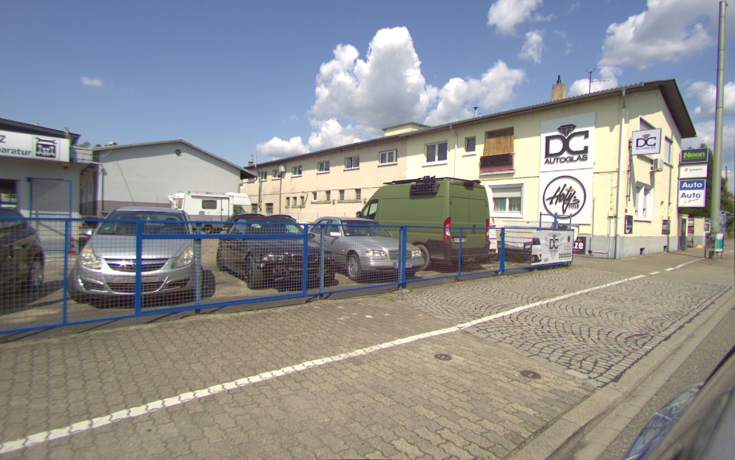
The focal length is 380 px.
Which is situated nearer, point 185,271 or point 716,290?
point 185,271

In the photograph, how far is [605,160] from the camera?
1730cm

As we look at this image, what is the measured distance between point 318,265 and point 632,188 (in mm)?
16049

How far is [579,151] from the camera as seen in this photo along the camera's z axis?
1811cm

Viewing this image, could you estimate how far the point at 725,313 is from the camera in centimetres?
686

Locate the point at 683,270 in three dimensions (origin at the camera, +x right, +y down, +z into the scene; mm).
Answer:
(11303, 1502, 13373)

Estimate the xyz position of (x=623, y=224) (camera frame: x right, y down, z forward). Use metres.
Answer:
(11.49, -0.05, 16.74)

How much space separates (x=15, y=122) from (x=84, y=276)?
73.6m

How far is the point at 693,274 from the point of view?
40.1ft

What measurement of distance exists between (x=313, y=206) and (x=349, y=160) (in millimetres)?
5450

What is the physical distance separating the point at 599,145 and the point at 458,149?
779 cm

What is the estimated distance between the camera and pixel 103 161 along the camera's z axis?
28.2m

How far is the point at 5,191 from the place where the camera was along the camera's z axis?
14.5 m

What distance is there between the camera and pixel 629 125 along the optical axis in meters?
16.6

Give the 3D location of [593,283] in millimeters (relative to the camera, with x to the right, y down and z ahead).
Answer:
(5741, 1374, 9448)

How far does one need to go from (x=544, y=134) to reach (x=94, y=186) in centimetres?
3396

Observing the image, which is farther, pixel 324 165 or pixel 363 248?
pixel 324 165

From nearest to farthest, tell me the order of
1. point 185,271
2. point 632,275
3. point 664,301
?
point 185,271
point 664,301
point 632,275

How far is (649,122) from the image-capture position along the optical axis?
18704 millimetres

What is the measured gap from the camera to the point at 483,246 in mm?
11121

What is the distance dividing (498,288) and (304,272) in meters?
4.07

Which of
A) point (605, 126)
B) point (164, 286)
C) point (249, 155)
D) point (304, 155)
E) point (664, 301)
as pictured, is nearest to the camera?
point (164, 286)

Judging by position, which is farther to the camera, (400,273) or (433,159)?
(433,159)
